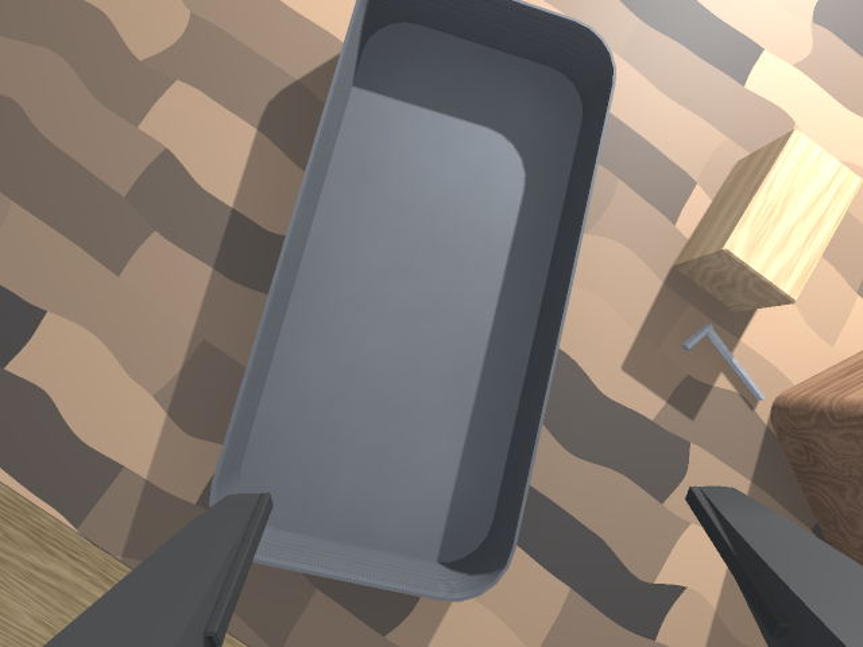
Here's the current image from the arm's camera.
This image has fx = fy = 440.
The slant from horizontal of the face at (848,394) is 90 degrees.
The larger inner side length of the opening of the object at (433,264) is 11.3 inches.
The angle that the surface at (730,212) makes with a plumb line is 0 degrees.
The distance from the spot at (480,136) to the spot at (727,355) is 7.5 inches.
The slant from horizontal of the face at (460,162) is 0 degrees.
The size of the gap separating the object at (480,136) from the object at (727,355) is 3.4 inches.
